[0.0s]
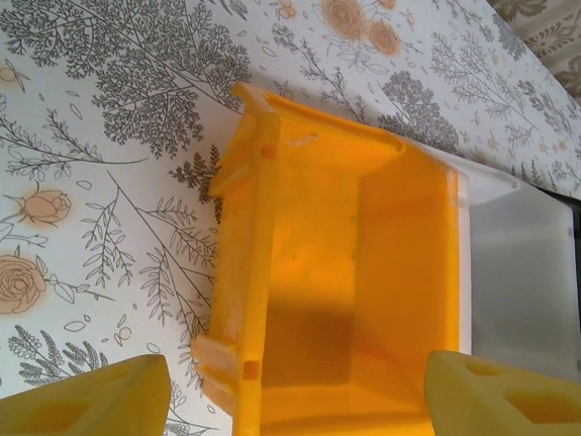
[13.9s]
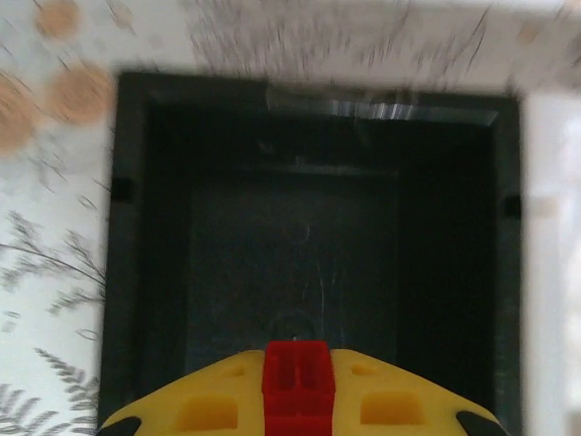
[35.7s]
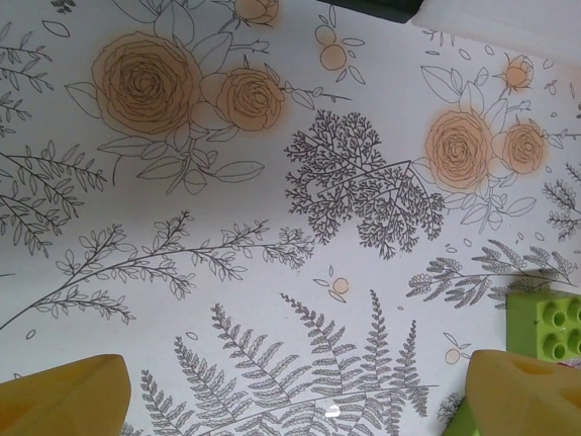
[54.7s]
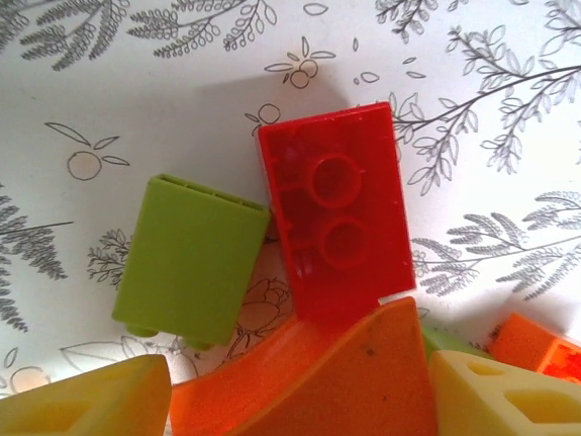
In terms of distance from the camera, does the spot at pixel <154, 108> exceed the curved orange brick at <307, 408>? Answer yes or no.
yes

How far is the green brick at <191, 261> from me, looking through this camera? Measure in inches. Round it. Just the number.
4

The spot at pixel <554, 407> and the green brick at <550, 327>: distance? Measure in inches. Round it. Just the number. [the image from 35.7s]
6

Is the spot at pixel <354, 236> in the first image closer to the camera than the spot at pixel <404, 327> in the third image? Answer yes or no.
no

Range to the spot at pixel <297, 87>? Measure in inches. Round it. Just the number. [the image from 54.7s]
4

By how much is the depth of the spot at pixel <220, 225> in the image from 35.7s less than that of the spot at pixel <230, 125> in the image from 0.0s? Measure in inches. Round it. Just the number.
3

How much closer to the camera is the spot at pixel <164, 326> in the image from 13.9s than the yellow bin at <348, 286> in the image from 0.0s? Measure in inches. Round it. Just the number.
5

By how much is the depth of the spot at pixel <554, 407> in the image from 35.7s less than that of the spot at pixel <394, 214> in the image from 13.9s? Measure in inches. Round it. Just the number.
5

